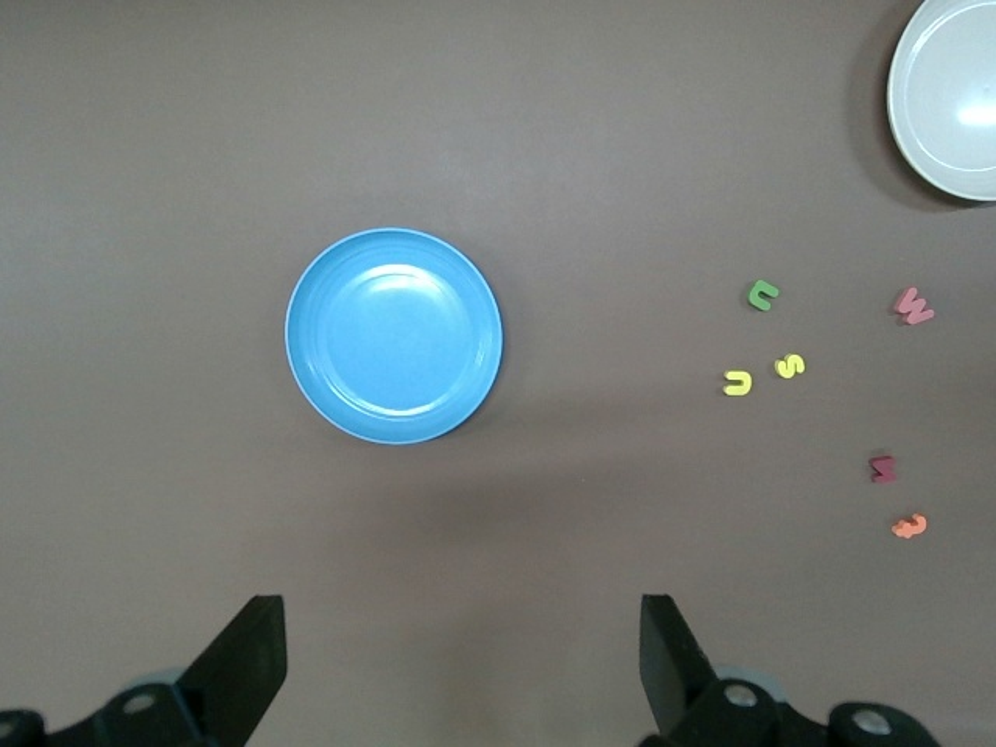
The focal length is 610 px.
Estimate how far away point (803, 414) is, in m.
0.586
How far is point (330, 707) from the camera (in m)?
0.639
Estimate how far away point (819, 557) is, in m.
0.610
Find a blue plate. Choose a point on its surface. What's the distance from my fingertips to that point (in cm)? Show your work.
Where the fingertips would meet: pixel (464, 608), depth ≈ 16.4 cm
Blue plate: pixel (392, 333), depth ≈ 56.6 cm
Ahead = object depth - fingertip depth = 56.6 - 16.4 = 40.2 cm
Right of the fingertips ≈ -9.2 cm
Down from the fingertips ≈ -10.6 cm
Total distance = √(ahead² + right² + down²) = √(40.2² + (-9.2)² + (-10.6)²) = 42.6 cm
